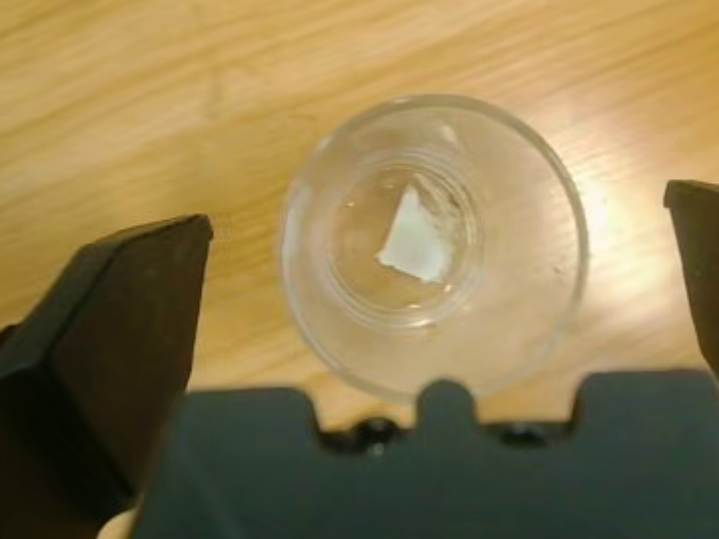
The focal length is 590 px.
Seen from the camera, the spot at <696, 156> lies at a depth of 21.8 centimeters.
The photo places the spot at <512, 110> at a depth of 21.2 centimeters.
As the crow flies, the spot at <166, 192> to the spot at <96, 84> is 4.0 centimeters.
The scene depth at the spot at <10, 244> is 20.6 centimeters.
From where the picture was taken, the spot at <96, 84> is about 20.1 centimeters away.
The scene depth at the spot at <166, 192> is 20.7 centimeters.
